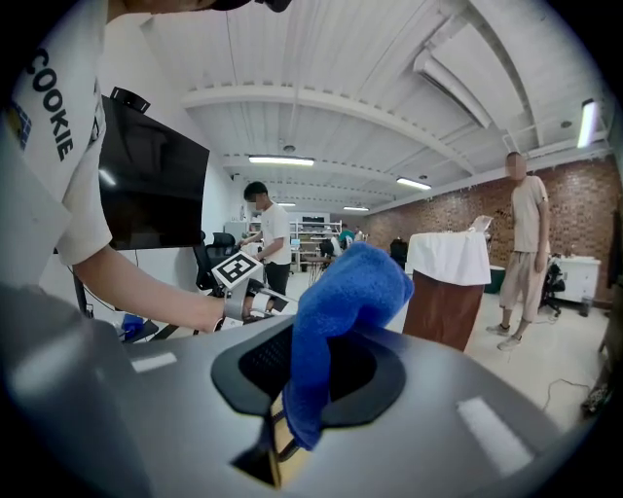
Q1. Estimate the true distance between pixel (321, 161) and pixel (330, 187). A rough figure will do.
A1. 1.2 m

Q2. Which is the closer of the two, pixel (330, 187) or pixel (321, 161)?
A2. pixel (321, 161)

Q3. Need depth of pixel (214, 150) from the camera. A rough figure will do.
A3. 2.3 m

Q4. what depth is pixel (410, 146) at
A rough figure will do.
A4. 2.3 m

Q5. Find the distance between pixel (271, 164) and the camera. A rough figure will do.
A5. 3.2 m

Q6. Give the depth of pixel (239, 230) relative to the camera. A rough figure will do.
A6. 3.0 m

Q7. How far off is pixel (239, 230) from pixel (214, 150)? A rough figure will do.
A7. 1.7 m

Q8. Would you say pixel (382, 298) lies more than 0.05 m from where the camera is? (Y/N)
A8. Y

